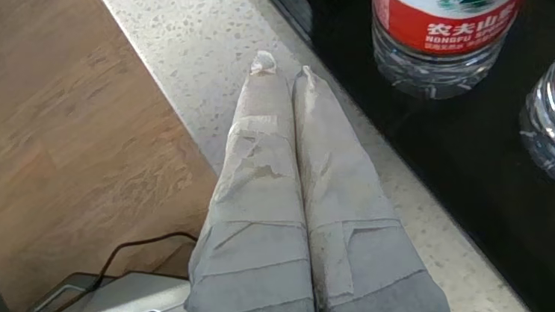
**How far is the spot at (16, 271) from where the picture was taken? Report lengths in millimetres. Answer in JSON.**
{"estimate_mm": 1235}

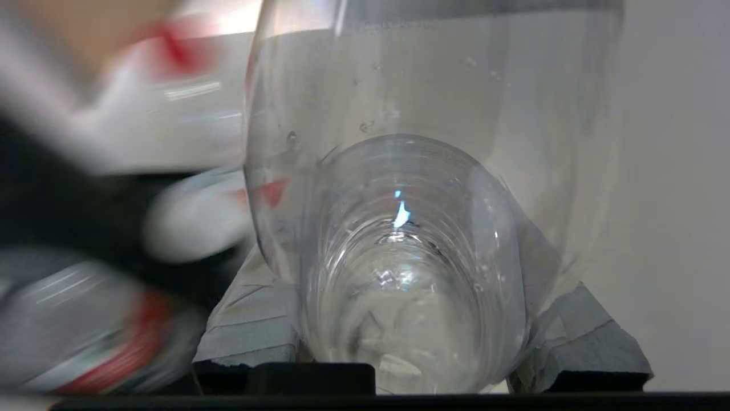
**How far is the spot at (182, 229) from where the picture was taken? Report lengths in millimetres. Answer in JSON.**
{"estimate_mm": 386}

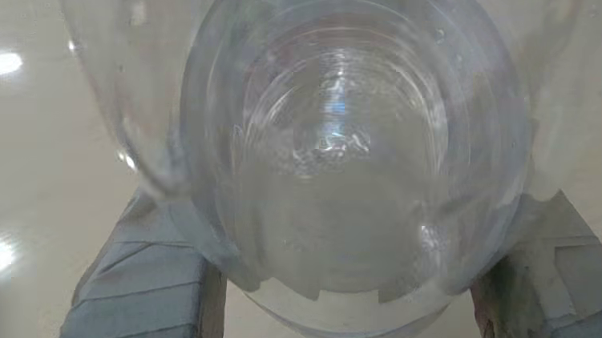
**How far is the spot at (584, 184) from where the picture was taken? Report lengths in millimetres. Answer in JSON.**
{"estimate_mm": 261}

